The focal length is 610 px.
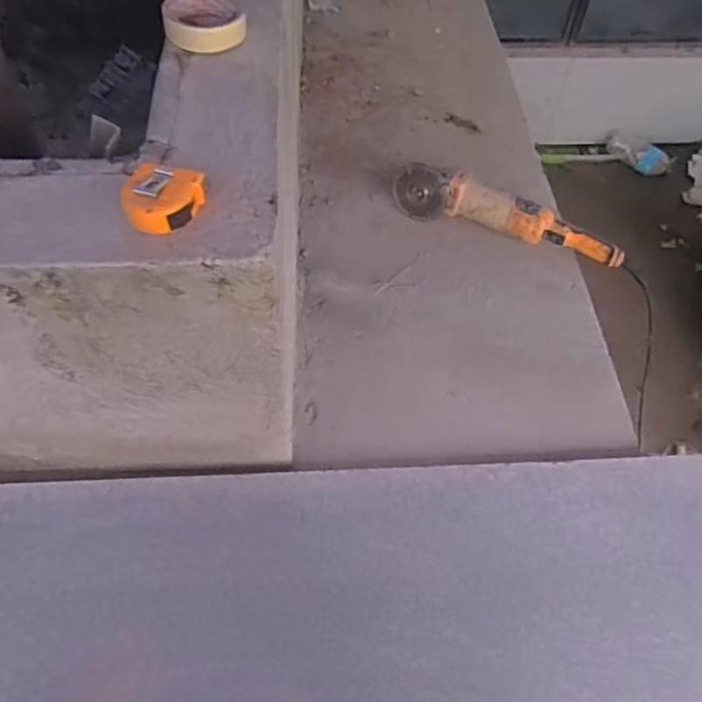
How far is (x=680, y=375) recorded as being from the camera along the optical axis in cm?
187.8

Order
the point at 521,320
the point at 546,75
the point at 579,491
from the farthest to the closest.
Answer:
the point at 546,75, the point at 521,320, the point at 579,491

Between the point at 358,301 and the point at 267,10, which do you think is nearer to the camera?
the point at 267,10

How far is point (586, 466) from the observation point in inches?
30.97

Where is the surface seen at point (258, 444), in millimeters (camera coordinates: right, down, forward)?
(-111, 112, 733)

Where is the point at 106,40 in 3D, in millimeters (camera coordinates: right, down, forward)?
(-698, -886, 1735)

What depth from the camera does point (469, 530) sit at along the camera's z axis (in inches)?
28.89

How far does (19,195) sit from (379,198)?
2.350ft

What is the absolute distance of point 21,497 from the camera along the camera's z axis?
73.6 cm

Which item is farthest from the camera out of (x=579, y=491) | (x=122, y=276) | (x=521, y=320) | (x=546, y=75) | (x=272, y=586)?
(x=546, y=75)

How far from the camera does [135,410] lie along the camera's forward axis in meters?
0.66

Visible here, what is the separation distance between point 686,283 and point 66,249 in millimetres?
2244

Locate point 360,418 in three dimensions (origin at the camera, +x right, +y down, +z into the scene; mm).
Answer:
(13, 95, 851)

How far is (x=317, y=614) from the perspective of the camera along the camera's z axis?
673 mm

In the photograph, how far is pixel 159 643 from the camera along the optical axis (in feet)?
2.13

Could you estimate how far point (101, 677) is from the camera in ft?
2.08

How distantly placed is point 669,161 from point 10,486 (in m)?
2.60

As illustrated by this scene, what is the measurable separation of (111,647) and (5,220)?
17.70 inches

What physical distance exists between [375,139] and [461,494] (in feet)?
2.59

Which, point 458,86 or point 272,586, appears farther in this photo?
point 458,86

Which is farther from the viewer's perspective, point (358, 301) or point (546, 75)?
point (546, 75)

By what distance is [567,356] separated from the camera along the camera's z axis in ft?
3.07

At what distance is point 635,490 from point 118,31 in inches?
69.12
